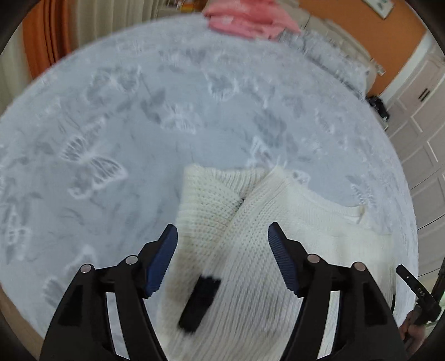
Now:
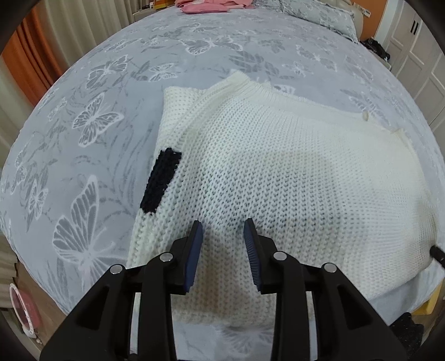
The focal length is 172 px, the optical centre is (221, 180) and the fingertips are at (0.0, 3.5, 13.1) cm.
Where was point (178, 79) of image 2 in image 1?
[197, 137]
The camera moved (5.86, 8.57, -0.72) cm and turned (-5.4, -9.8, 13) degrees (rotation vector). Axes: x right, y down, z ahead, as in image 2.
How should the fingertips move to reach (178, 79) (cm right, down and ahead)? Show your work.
In image 1: (197, 137)
Lens distortion: too large to triangulate
Depth by eye ≈ 23.2 cm
Right of the camera ≈ -6.8 cm
Down from the camera ≈ -16.2 cm
From the fingertips = (right, down, depth) − fingertips = (-6.8, -16.2, 23.2) − (0.0, 3.5, 13.1) = (-6.8, -19.7, 10.1) cm
Would the fingertips close on that exact spot? no
